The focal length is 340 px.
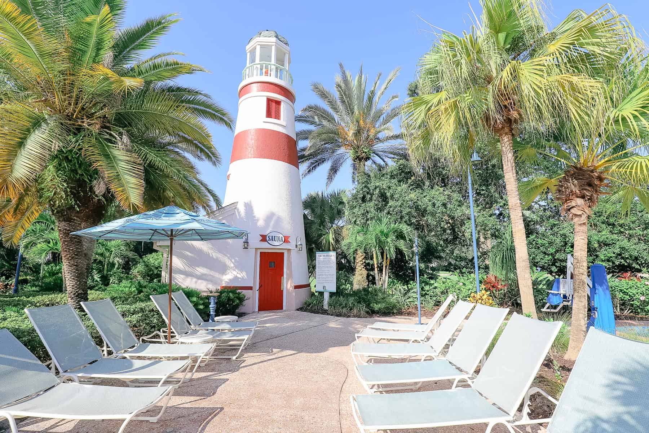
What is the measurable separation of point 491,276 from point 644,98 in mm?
7002

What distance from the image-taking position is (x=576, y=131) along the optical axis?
5.57m

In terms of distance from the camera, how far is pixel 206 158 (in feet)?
38.3

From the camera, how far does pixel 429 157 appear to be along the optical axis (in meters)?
8.16

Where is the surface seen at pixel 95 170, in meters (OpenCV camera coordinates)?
(-4.72, -0.94, 6.93)

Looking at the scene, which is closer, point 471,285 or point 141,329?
point 141,329

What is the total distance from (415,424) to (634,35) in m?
6.41

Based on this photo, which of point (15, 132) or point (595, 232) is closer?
point (15, 132)

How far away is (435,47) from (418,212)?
27.2 feet

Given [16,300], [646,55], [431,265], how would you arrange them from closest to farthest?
[646,55]
[16,300]
[431,265]

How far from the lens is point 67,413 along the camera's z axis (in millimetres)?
2689

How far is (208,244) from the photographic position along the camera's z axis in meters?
12.1

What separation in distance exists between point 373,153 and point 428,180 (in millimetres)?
2930

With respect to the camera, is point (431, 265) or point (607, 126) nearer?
point (607, 126)

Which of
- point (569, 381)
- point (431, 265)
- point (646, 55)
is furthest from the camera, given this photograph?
point (431, 265)

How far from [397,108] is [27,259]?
20.2 metres

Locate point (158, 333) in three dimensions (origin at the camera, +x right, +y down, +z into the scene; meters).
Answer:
(-3.01, 2.11, 6.08)

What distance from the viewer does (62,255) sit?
6.86 metres

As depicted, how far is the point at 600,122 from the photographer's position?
5125 millimetres

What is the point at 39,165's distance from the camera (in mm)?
5918

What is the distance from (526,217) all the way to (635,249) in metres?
3.92

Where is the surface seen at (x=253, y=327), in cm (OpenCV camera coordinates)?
(-144, 226, 682)

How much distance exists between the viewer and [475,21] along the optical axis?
5.80 meters
